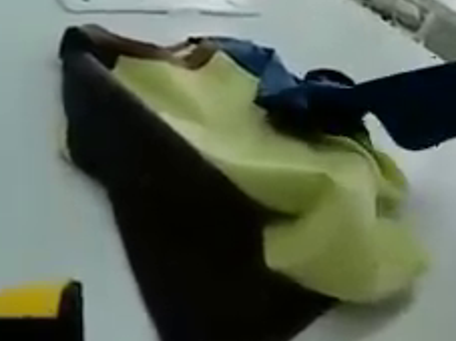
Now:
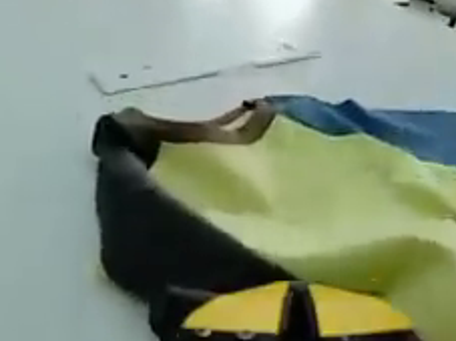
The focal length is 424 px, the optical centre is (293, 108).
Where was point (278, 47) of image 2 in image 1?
[221, 0]
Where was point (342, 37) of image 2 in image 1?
[279, 4]
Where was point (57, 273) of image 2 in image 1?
[21, 146]
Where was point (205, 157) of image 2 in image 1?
[157, 73]
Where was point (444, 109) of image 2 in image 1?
[362, 79]
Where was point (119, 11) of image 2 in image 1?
out of view
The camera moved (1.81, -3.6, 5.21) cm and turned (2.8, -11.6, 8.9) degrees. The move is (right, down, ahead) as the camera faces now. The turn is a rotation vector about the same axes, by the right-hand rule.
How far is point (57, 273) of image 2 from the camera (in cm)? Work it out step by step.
In image 1: (21, 146)
Lens distortion: too large to triangulate
Estimated depth ≈ 19.9 cm
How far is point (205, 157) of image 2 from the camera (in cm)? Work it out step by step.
In image 1: (157, 73)
Lens distortion: too large to triangulate
Estimated depth ≈ 30.1 cm
